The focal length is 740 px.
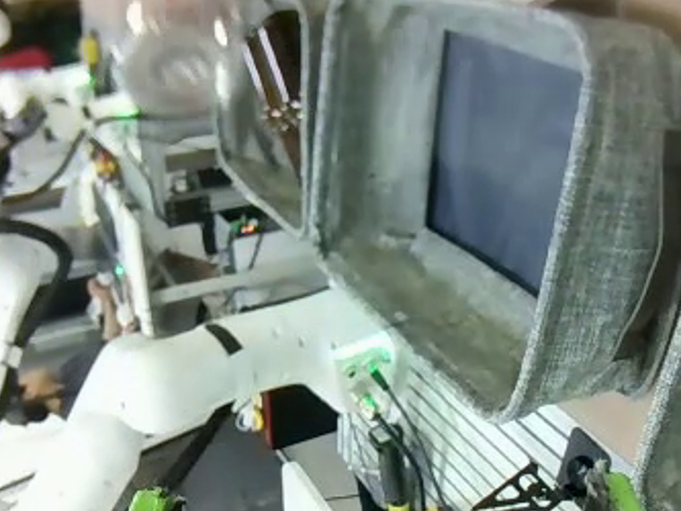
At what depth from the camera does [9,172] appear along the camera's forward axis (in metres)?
0.876

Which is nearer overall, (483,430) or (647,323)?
(647,323)

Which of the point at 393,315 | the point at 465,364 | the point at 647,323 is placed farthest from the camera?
the point at 393,315

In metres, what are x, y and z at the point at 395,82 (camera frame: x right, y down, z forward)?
(0.043, -0.138, 0.583)

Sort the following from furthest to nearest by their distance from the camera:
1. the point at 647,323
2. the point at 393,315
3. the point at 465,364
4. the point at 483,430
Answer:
the point at 483,430, the point at 393,315, the point at 465,364, the point at 647,323

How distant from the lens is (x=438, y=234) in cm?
60.9

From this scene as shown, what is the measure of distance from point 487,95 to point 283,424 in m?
2.120

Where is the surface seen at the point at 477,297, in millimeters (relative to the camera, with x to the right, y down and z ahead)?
(100, 30, 539)

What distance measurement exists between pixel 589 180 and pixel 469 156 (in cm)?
22.6

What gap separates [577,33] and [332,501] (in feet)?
3.675

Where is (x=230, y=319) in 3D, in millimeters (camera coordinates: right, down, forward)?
(-150, 86, 1006)

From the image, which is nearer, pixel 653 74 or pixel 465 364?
pixel 653 74

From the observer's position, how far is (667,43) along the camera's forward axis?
0.356 m

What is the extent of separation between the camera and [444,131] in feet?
1.902

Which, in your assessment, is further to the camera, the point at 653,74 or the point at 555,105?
the point at 555,105

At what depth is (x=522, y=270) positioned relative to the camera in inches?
20.81

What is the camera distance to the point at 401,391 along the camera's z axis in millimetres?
1018

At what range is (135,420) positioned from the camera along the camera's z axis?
87.9 cm

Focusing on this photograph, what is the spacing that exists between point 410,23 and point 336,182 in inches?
5.57

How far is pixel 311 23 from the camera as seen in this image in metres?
0.603

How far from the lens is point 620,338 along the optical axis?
0.381 meters

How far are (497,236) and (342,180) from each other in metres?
0.139

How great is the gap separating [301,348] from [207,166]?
156.2cm
